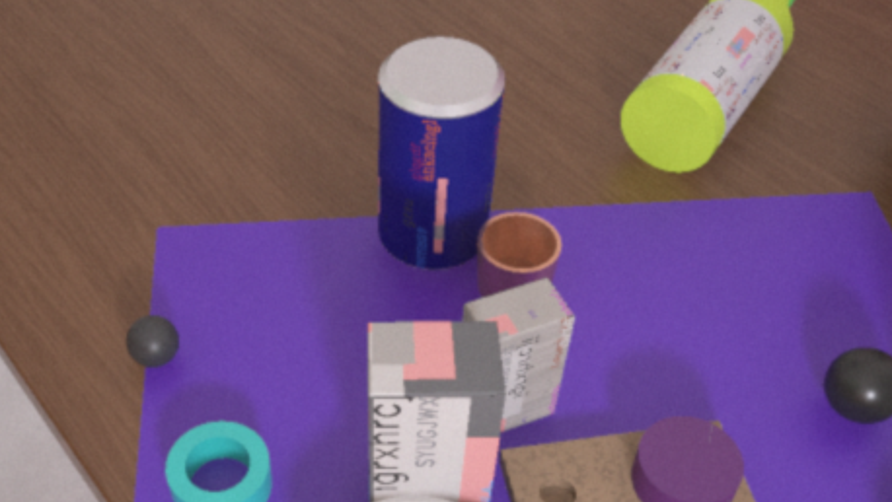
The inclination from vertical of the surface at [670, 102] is 0 deg.
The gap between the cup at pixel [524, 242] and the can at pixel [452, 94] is 0.5cm.
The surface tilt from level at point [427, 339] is 0 deg.
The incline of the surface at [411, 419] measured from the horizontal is 90 deg.
